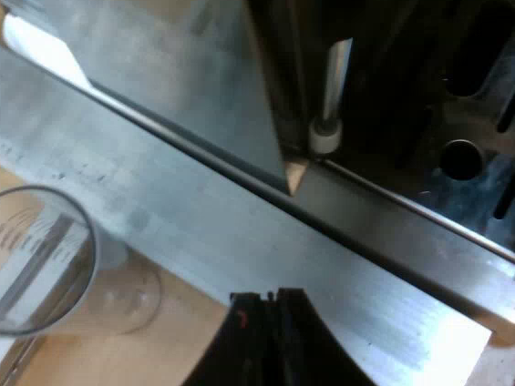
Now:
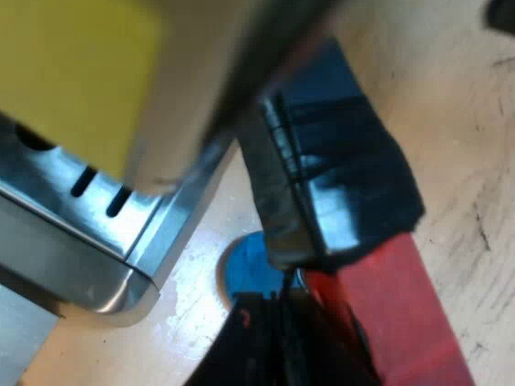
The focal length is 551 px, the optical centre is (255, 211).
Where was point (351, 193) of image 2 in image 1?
out of view
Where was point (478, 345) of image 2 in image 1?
out of view
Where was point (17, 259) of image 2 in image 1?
[451, 278]
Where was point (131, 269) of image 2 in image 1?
out of view
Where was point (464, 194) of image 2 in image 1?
out of view
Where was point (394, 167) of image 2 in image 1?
out of view
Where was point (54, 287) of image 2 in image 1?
[485, 304]
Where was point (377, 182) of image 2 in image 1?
out of view
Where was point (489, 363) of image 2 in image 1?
out of view
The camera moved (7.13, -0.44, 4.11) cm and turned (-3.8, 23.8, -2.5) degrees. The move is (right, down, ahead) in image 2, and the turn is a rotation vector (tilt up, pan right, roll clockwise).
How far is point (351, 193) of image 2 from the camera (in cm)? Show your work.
Match in image 1: out of view, so can't triangulate
Depth ≈ 11.2 cm
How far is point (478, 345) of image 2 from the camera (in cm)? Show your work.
Match in image 1: out of view, so can't triangulate
Depth ≈ 34.3 cm
